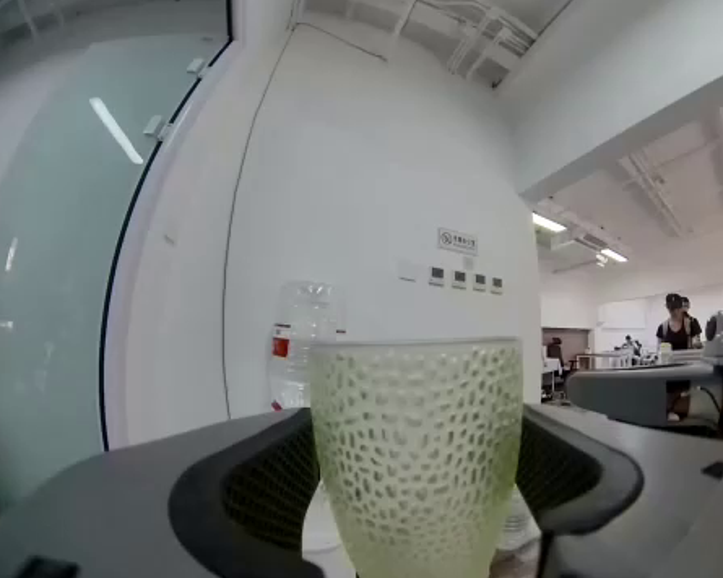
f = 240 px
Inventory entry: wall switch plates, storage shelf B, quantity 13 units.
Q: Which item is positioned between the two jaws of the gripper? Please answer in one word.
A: Cup
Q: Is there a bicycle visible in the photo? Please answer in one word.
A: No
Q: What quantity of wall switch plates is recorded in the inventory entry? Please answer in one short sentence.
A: The recorded quantity is 13 units.
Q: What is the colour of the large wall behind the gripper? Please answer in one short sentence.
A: The wall is white.
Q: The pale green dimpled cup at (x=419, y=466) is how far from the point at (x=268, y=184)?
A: Approximately 1222 millimeters.
